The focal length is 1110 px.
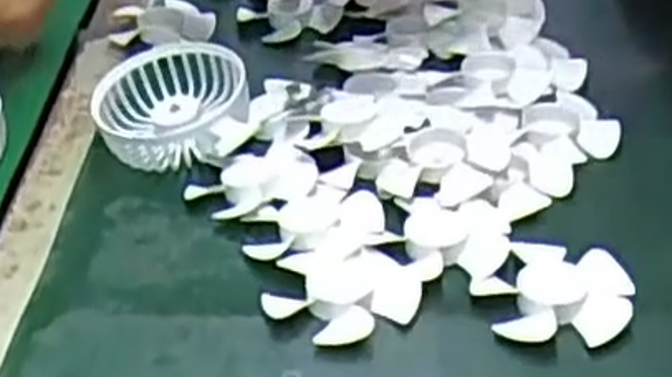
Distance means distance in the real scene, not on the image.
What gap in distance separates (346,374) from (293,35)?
32.5 centimetres

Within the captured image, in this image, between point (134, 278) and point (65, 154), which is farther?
point (65, 154)

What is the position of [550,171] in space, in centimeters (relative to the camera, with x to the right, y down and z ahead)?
(11.2, -0.9, 59.2)

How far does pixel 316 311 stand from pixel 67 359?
0.383 ft

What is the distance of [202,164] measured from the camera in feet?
2.009

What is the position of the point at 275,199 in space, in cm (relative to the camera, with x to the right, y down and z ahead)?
(-3.2, 0.6, 57.9)

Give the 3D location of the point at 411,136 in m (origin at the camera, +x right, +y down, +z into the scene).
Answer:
(0.040, -0.028, 0.605)

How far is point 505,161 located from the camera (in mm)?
591

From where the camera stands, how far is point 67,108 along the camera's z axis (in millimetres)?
686

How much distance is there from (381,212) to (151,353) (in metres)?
0.136

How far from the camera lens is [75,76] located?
723 millimetres

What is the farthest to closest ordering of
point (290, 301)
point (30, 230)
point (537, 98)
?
point (537, 98) → point (30, 230) → point (290, 301)

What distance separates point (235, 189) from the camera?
58.8 cm

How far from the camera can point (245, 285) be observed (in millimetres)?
534

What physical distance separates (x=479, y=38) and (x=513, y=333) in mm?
252

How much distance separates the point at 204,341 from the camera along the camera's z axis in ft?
1.668

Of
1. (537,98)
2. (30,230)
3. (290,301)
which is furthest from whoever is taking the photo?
(537,98)

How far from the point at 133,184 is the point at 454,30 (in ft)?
0.764

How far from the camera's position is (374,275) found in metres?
0.529

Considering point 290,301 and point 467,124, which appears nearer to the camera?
point 290,301

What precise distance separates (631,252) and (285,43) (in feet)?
0.972

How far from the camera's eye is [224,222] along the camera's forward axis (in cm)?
57.1

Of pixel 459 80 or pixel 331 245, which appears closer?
pixel 331 245
